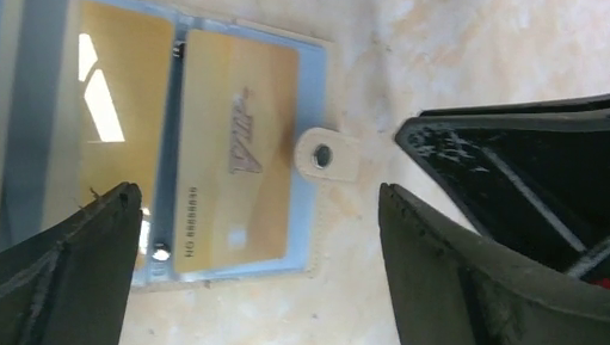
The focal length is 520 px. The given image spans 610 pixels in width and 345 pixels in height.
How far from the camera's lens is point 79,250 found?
97mm

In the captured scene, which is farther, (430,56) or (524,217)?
(430,56)

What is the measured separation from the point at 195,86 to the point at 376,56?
101 mm

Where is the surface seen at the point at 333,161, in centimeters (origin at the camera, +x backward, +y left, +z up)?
(-21.1, -1.1, 0.5)

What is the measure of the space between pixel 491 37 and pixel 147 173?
0.230 m

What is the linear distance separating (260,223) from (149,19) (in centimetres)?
9.1

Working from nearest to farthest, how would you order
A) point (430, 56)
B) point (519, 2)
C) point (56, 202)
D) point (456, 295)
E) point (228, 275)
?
point (456, 295), point (56, 202), point (228, 275), point (430, 56), point (519, 2)

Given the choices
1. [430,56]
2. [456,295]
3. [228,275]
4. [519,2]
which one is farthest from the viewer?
[519,2]

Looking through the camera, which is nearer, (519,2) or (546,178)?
(546,178)

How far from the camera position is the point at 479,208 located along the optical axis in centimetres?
20.5

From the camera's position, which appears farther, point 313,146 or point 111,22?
point 313,146

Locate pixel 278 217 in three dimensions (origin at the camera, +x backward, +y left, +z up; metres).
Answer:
(-0.220, 0.012, -0.019)

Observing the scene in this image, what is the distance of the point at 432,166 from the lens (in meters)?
0.213

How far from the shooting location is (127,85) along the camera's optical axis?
0.171 meters

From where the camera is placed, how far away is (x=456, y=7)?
0.949 ft

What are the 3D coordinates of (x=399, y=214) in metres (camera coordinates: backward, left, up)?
(-0.131, -0.023, -0.010)

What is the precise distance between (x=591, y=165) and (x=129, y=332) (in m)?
0.167

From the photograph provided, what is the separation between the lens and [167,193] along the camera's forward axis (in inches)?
7.26

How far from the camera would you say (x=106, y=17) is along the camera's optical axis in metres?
0.163

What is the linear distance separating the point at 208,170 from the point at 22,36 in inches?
3.10

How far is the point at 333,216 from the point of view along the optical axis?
244 millimetres

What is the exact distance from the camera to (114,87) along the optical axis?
168 millimetres

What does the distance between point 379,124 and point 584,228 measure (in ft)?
0.341
